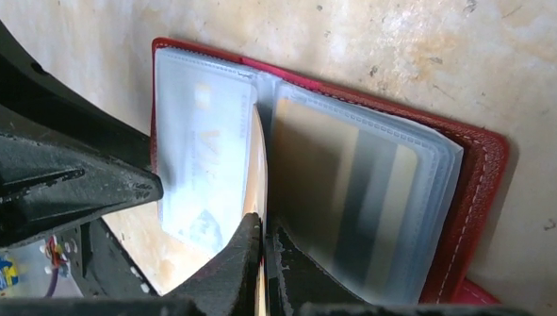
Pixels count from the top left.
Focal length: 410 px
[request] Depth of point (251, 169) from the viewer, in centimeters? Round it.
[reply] Estimated at 16 cm.
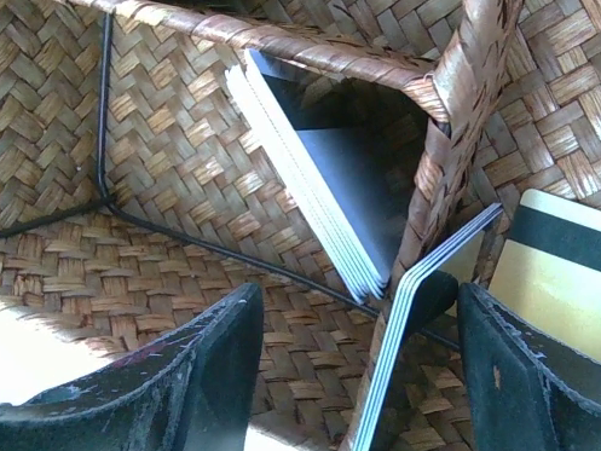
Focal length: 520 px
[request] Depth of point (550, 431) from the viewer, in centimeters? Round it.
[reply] Estimated at 7 cm.
